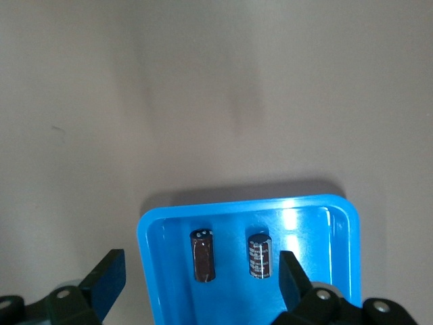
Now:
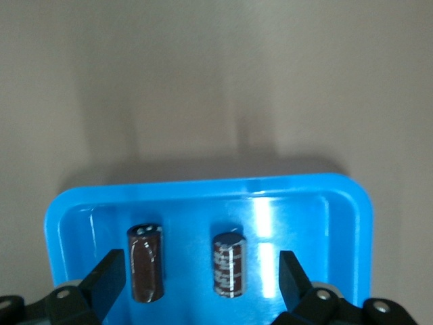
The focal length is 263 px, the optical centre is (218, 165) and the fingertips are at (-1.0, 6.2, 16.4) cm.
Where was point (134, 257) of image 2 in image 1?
[195, 252]
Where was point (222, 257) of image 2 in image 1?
[255, 251]
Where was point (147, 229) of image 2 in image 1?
[202, 233]
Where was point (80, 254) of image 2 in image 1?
[159, 252]
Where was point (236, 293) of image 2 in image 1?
[265, 275]
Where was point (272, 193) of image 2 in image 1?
[288, 207]
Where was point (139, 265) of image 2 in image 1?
[199, 257]
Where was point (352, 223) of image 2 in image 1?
[345, 229]
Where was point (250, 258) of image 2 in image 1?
[274, 251]
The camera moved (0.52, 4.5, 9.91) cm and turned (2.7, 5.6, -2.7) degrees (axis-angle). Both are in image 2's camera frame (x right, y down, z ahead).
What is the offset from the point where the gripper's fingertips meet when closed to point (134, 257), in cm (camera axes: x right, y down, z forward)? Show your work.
In image 1: (195, 252)
Lens distortion: small
Without the rotation = (195, 252) rotated by (-2.7, -5.6, 2.7) degrees = (164, 266)
Disparity in x = 164 − 134 = 30 px
Pixels from centre = 164 − 218 = -54 px
Depth = (focal length × move right − pixels from centre × move ahead) ÷ disparity = (263 × 0.52 − (-54) × 9.91) ÷ 30 = (136.76 − (-535.14)) ÷ 30 = 671.9 ÷ 30 = 22.4 cm
Right of the camera = (x − centre x) × depth ÷ focal length = (134 − 218) × 22.4 ÷ 263 = -7.2 cm
Down from the camera = (y − centre y) × depth ÷ focal length = (257 − 165) × 22.4 ÷ 263 = 7.8 cm
From the fingertips = (right, down, depth) − fingertips = (-7.2, 7.8, 22.4) − (-1.0, 6.2, 16.4) = (-6.2, 1.6, 6.0) cm
Between the fingers? no
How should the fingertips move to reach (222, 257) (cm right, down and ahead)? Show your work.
In image 1: (255, 251)
Lens distortion: small
Without the rotation = (255, 251) rotated by (-2.7, -5.6, 2.7) degrees = (225, 265)
Disparity in y = 265 − 257 = 8 px, too small to triangulate
Depth ≈ 21.4 cm
Right of the camera = (x − centre x) × depth ÷ focal length = (222 − 218) × 21.4 ÷ 263 = 0.3 cm
Down from the camera = (y − centre y) × depth ÷ focal length = (257 − 165) × 21.4 ÷ 263 = 7.5 cm
From the fingertips = (right, down, depth) − fingertips = (0.3, 7.5, 21.4) − (-1.0, 6.2, 16.4) = (1.3, 1.3, 5.0) cm
Between the fingers? no
